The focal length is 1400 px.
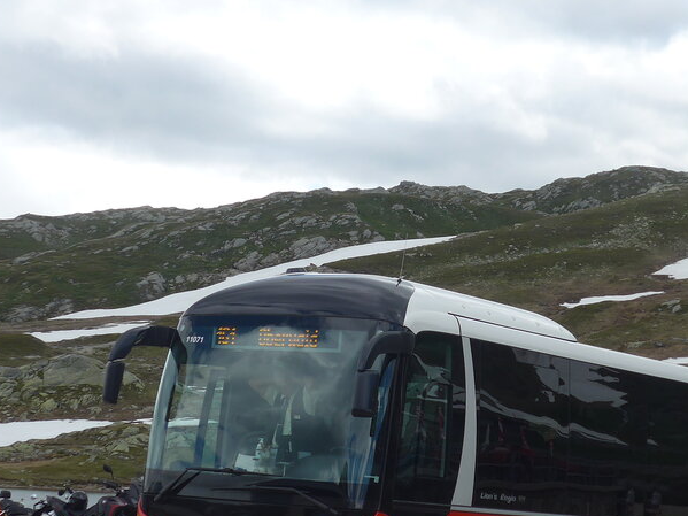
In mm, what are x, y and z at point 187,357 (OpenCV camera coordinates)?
(-1592, 1027, 14477)

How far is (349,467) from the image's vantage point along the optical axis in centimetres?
1312

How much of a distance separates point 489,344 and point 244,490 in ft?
9.87

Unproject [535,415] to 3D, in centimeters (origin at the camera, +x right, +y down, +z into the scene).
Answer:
(205, 169, 1485)

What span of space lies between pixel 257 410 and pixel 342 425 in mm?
932

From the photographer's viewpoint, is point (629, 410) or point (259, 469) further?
point (629, 410)

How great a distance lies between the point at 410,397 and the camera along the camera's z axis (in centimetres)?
1347

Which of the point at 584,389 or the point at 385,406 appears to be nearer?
the point at 385,406

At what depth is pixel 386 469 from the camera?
13.1 metres

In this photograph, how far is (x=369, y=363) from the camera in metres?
12.9

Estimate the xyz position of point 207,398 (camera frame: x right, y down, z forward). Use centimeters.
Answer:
(-136, 140, 1408)

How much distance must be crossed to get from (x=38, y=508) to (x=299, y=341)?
1398 cm

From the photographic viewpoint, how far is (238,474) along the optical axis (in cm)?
1355

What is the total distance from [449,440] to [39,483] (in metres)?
58.7

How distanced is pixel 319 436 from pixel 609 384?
4259 millimetres

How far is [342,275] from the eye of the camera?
49.1ft

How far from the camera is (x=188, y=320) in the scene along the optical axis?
1487 cm

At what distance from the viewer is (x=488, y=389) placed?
1430 cm

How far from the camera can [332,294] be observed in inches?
557

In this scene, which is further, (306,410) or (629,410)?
(629,410)

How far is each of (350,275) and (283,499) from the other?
8.72 feet
